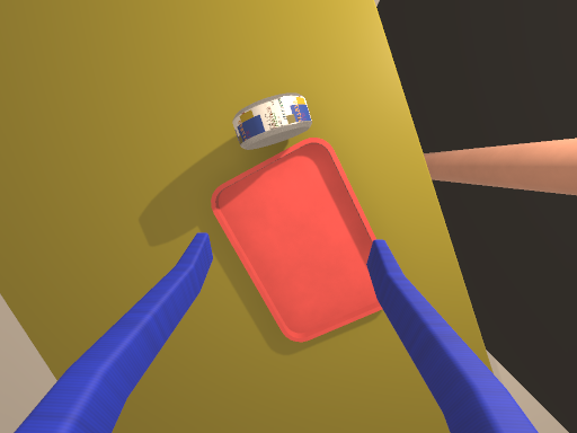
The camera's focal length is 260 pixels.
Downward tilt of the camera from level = 78°
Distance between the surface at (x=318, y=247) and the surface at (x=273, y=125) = 17.9 centimeters
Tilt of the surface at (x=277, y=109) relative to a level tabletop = 15°
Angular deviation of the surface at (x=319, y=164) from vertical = 90°
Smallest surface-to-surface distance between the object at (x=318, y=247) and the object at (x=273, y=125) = 0.8 centimeters
